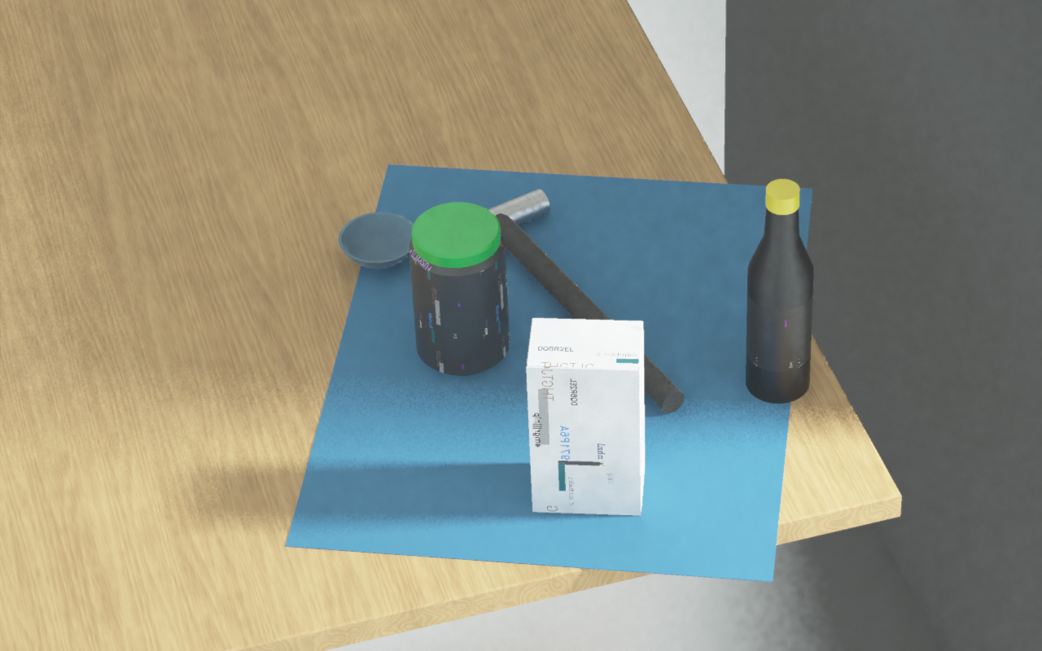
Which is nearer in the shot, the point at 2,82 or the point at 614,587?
the point at 2,82

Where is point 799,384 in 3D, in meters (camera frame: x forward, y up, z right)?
(2.878, -0.055, 0.259)

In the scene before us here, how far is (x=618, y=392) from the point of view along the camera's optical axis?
268.3 cm

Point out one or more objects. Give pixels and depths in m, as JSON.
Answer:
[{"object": "box", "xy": [586, 416], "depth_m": 2.704}, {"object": "bowl", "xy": [376, 239], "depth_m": 3.080}]

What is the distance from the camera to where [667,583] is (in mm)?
3860

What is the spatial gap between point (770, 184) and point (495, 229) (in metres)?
0.267

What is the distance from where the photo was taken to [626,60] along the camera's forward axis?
3300mm

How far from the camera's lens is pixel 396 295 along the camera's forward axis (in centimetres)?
302.0

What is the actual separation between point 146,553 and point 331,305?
0.366m

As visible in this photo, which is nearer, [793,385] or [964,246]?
[793,385]

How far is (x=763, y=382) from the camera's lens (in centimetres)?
287.3

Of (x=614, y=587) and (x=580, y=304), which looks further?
(x=614, y=587)

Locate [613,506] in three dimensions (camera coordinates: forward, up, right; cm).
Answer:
(277.4, -16.2, 8.3)

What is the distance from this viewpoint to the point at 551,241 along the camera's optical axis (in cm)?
307.5

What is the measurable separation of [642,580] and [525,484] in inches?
42.31

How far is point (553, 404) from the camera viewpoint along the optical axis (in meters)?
2.698

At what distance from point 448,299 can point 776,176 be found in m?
1.250

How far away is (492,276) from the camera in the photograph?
2.860m
